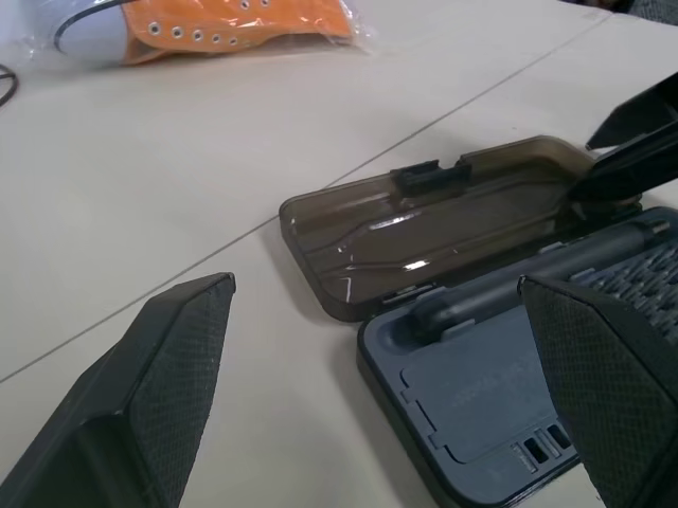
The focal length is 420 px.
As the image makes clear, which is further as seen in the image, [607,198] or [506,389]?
[607,198]

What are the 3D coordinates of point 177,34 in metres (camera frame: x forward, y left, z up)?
(0.344, 0.134, 0.185)

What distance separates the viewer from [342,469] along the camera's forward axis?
143 mm

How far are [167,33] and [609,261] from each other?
35.6cm

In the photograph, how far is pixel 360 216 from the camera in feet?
0.74

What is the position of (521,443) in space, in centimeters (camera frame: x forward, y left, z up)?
(13.6, -6.0, -6.2)

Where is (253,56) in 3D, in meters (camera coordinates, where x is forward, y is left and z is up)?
(0.402, 0.082, 0.193)

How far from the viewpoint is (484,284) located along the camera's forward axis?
6.89 inches

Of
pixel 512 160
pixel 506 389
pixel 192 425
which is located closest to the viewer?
pixel 192 425

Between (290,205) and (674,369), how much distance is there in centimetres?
18.3

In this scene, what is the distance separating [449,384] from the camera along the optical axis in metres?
0.15

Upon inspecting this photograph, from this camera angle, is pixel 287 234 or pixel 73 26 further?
pixel 73 26

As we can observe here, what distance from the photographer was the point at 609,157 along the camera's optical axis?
225 millimetres

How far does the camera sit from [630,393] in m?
0.07

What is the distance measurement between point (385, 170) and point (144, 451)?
0.24 m

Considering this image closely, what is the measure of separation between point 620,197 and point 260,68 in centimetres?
31.2

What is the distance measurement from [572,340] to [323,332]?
117mm

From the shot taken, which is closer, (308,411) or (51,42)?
(308,411)

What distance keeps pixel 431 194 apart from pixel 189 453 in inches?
8.03

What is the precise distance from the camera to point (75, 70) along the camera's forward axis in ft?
1.17

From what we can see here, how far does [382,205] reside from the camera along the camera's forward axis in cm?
23.3

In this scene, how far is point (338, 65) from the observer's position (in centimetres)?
39.7

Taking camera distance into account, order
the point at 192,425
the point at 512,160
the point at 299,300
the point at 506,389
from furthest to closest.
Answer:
the point at 512,160
the point at 299,300
the point at 506,389
the point at 192,425
